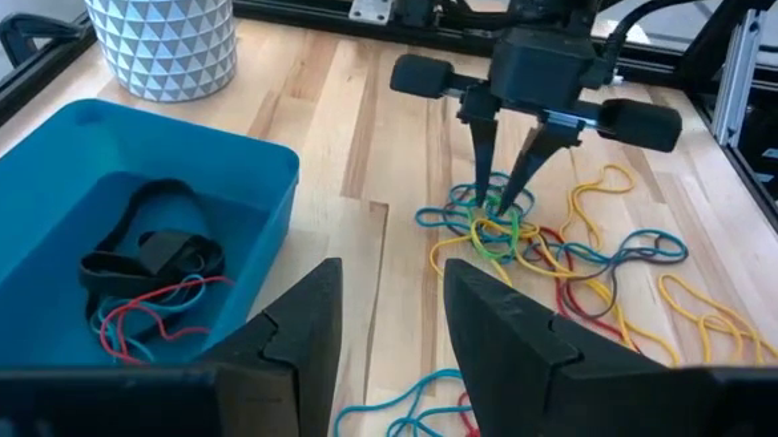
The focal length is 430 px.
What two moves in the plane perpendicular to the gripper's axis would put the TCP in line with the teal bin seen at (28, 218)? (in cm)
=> 24.3 to the left; 5.8 down
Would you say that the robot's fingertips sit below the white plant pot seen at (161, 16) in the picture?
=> yes
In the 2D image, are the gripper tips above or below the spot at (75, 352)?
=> above
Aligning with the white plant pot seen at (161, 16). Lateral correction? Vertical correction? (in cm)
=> 17.8 to the left; 8.0 up
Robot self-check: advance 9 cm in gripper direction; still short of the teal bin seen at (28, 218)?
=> yes
